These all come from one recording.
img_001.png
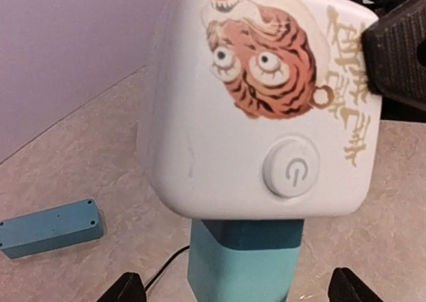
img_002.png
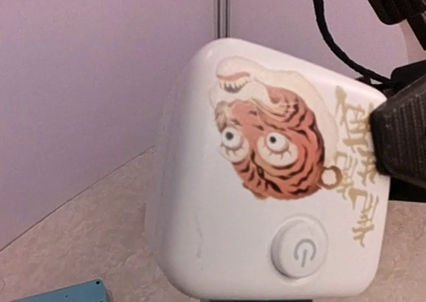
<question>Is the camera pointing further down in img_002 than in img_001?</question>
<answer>no</answer>
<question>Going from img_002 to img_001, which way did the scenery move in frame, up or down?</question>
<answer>up</answer>
